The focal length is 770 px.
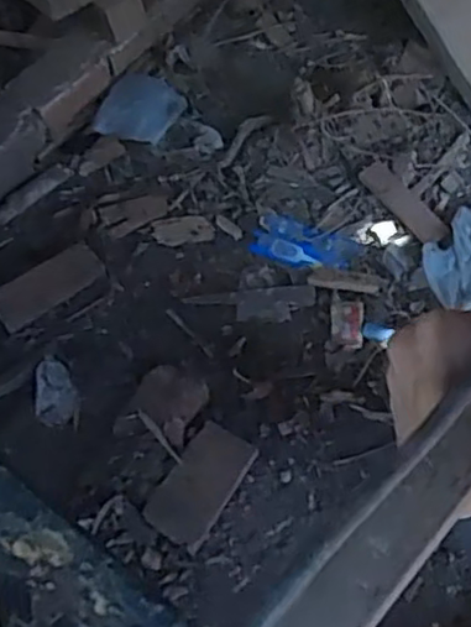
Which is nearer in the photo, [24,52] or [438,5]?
[438,5]

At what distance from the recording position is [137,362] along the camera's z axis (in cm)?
131.0

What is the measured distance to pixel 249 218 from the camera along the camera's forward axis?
1.41m

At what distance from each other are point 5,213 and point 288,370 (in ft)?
1.95

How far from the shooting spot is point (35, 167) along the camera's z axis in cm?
145.9

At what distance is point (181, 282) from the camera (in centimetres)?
136.3

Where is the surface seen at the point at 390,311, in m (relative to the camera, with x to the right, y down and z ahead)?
(0.266, -0.006, 1.313)

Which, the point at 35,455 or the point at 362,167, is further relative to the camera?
the point at 362,167

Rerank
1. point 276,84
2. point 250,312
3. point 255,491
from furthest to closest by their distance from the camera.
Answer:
1. point 276,84
2. point 250,312
3. point 255,491

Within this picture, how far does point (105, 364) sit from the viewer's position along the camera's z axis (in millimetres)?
1314

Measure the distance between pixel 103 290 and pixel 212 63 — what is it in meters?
0.53

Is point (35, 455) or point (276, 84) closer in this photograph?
point (35, 455)

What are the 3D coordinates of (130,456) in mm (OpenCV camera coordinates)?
(-149, 204, 1208)

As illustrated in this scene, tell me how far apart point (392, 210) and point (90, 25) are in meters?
0.66

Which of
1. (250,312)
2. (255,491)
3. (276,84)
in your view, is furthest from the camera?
(276,84)

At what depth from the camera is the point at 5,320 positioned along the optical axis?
134.5cm

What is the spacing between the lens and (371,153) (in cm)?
146.9

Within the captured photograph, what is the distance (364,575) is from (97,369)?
3.689 ft

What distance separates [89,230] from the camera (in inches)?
56.08

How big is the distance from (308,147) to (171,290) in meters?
0.38

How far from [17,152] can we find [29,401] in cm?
43.6

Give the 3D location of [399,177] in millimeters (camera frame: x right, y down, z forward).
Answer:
(317, -262, 1440)

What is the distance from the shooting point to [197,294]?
135.1 centimetres
